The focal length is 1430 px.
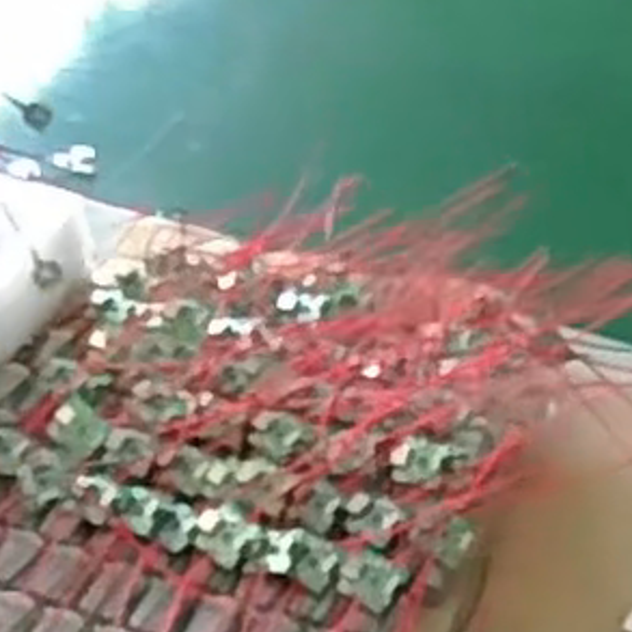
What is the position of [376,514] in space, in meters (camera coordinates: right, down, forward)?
(0.021, 0.069, 0.506)

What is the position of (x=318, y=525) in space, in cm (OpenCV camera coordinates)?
(0.1, 7.3, 50.9)

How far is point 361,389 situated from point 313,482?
1.88 inches

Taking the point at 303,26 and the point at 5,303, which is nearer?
the point at 5,303

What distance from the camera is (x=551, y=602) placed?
1.690 feet

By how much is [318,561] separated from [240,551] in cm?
2.8

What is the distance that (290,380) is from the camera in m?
0.56

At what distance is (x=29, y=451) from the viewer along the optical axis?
0.54m

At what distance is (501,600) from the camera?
0.52 metres

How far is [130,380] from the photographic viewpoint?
0.56 meters

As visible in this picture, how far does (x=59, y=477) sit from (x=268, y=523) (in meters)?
0.08

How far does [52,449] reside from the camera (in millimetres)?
538

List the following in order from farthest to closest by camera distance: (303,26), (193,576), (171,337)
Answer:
(303,26) > (171,337) > (193,576)

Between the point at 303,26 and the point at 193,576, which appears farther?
the point at 303,26

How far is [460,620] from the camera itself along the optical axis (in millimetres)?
496

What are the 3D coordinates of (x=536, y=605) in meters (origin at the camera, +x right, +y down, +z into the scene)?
(0.077, 0.101, 0.514)

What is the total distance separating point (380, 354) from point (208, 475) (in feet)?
0.28

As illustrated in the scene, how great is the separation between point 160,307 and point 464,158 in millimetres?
286

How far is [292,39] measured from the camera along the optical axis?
0.84m

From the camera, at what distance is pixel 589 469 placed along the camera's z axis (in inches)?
21.73

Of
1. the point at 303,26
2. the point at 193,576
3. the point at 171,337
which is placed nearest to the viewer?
the point at 193,576

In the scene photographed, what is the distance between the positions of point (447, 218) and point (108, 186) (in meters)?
0.19

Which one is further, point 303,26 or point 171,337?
point 303,26
